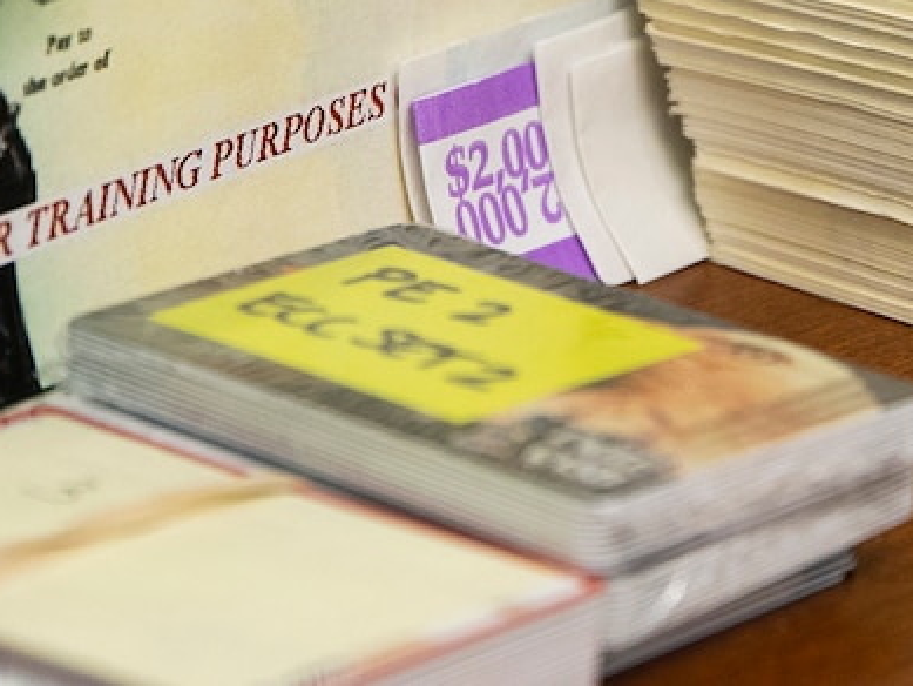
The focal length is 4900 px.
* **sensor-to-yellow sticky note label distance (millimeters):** 428
